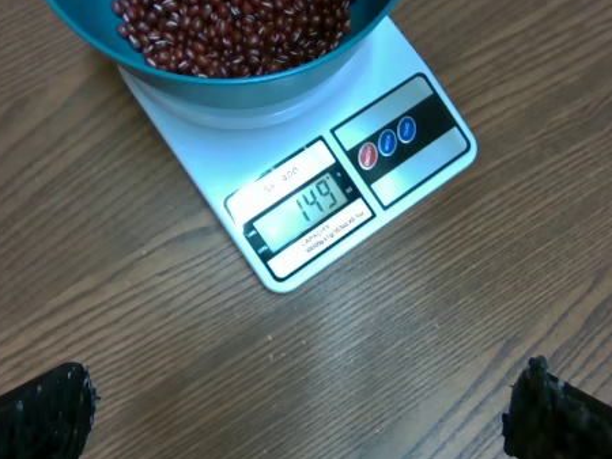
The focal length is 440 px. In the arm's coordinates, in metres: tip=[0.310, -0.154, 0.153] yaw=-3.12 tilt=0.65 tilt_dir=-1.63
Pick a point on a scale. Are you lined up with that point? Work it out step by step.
Scale: pixel (312, 166)
Where the gripper would land if it went straight down: (290, 344)
Gap right in the picture: about 0.010 m
Gap up in the picture: about 0.099 m
Picture right, in the arm's axes = (cos(yaw), sin(yaw)) = (cos(-3.12), sin(-3.12)) = (-1.000, -0.022)
Picture up, in the arm's axes = (-sin(yaw), cos(yaw)) = (0.022, -1.000)
Move = gap right * picture right + gap up * picture up = 0.010 * (-1.000, -0.022) + 0.099 * (0.022, -1.000) = (-0.008, -0.099) m
New position = tip + move = (0.310, -0.154) + (-0.008, -0.099) = (0.302, -0.253) m
Length of the move = sqrt((-0.008)^2 + (-0.099)^2) = 0.099 m
Lined up (within 0.02 m)? 0.099 >= 0.02, so no
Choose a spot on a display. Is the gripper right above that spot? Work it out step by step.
Display: pixel (312, 204)
Where the gripper would land if it went straight down: (290, 344)
Gap right in the picture: about 0.011 m
Gap up in the picture: about 0.078 m
Picture right, in the arm's axes = (cos(yaw), sin(yaw)) = (cos(-3.12), sin(-3.12)) = (-1.000, -0.022)
Picture up, in the arm's axes = (-sin(yaw), cos(yaw)) = (0.022, -1.000)
Move = gap right * picture right + gap up * picture up = 0.011 * (-1.000, -0.022) + 0.078 * (0.022, -1.000) = (-0.009, -0.078) m
New position = tip + move = (0.310, -0.154) + (-0.009, -0.078) = (0.301, -0.232) m
Length of the move = sqrt((-0.009)^2 + (-0.078)^2) = 0.079 m
Lined up (within 0.02 m)? 0.079 >= 0.02, so no
